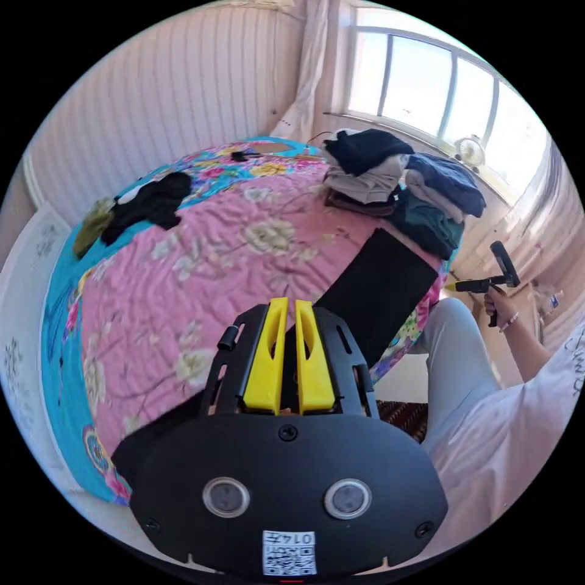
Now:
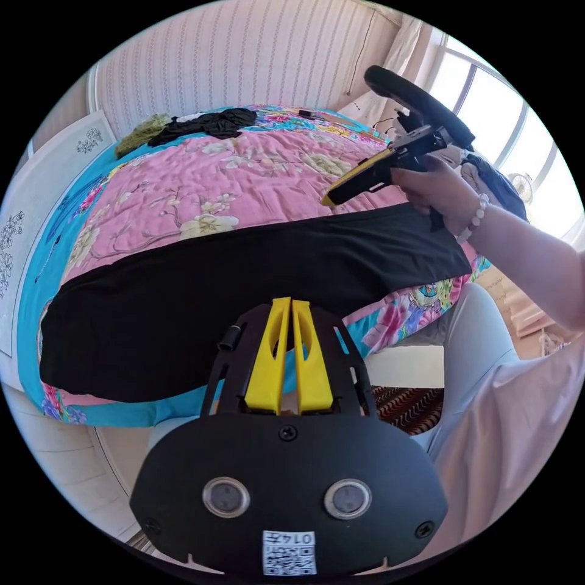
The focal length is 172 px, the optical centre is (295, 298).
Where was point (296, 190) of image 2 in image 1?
[247, 292]
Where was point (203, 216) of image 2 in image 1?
[184, 353]
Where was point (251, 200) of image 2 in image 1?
[215, 322]
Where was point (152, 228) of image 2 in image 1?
[151, 370]
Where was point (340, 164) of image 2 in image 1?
[282, 230]
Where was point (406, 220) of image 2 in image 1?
[354, 280]
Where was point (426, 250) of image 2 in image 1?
[379, 303]
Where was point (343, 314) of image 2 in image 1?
hidden
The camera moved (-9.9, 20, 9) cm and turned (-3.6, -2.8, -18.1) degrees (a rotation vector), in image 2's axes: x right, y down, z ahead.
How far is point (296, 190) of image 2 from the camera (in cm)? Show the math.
Match in image 1: (247, 292)
Lens distortion: too large to triangulate
Depth by eye: about 40.0 cm
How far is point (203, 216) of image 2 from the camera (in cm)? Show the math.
Match in image 1: (184, 353)
Lens distortion: too large to triangulate
Depth by eye: about 31.0 cm
